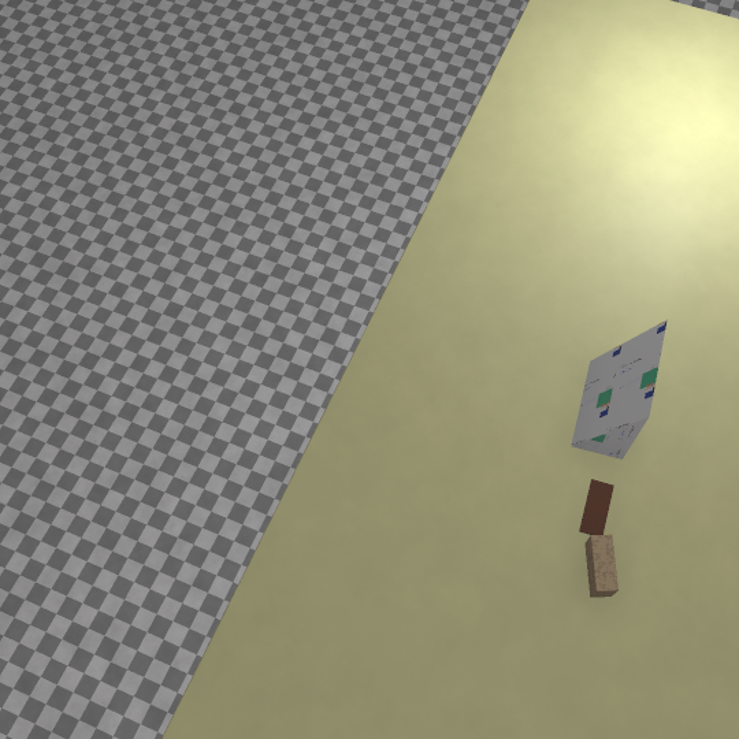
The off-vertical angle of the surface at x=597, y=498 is 90°.
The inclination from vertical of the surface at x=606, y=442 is 0°.
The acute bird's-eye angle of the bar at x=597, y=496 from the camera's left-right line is 71°.
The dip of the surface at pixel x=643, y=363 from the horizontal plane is 66°.
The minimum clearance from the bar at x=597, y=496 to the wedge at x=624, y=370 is 41 millimeters.
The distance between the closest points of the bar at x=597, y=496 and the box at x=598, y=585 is 7 millimeters.
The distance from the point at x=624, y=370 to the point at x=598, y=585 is 286 millimeters.
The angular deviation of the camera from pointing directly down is 25°.
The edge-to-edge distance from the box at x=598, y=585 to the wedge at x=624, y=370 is 123 millimeters.
